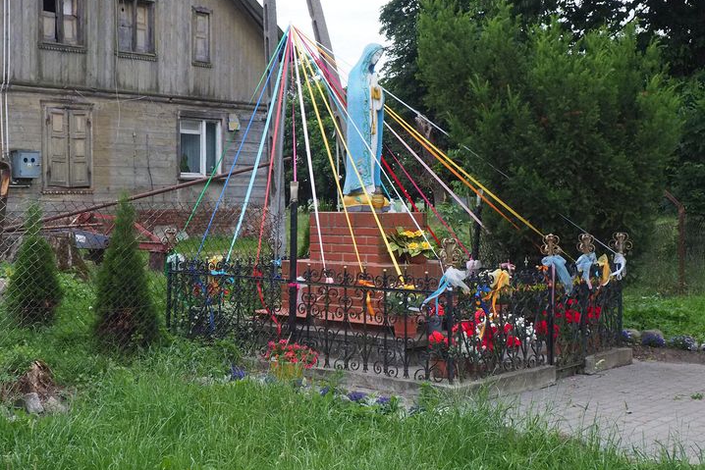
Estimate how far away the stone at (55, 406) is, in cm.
641.0
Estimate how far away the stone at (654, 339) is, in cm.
1067.2
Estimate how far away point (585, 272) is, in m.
9.133
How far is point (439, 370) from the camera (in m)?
7.754
